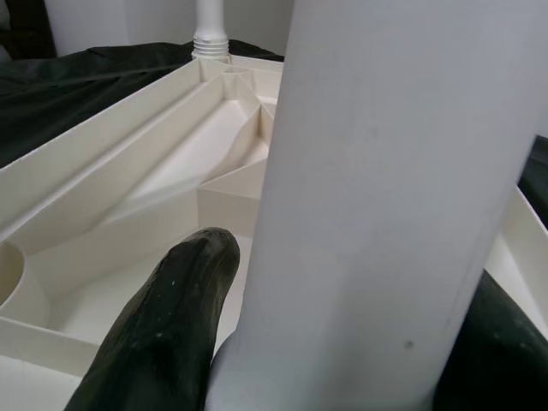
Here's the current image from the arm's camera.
How far from the camera would you say pixel (47, 211) is (cm)? A rough figure will do. Use a full sentence. The distance between the lens and pixel (47, 211) is 21 centimeters.
How far from the camera would you say pixel (473, 259) is (cm)? A rough figure will do. Use a full sentence. The distance between the lens and pixel (473, 259) is 6 centimeters.
How far from the camera would you say pixel (127, 157) is (cm)? A rough figure will do. Use a full sentence. The distance between the lens and pixel (127, 157) is 28 centimeters.
How far from the camera would you say pixel (211, 367) is (cm)? A rough figure will do. Use a full sentence. The distance between the lens and pixel (211, 367) is 7 centimeters.
How far from the camera would you say pixel (79, 89) is (cm)? A rough figure will do. Use a full sentence. The distance between the lens and pixel (79, 89) is 45 centimeters.
How far from the camera would you say pixel (140, 109) is (cm)? A rough figure will do. Use a full sentence. The distance between the lens and pixel (140, 109) is 34 centimeters.
distance camera pixel (432, 396)
Give it in cm. A rough figure will do. Use a full sentence. Relative to the camera, pixel (432, 396) sits at a depth of 6 centimeters.
Between pixel (47, 211) and pixel (211, 367), how far is it (cm)? A rough figure will do. Use a full sentence. Taking depth into account, pixel (211, 367) and pixel (47, 211) are 19 centimeters apart.
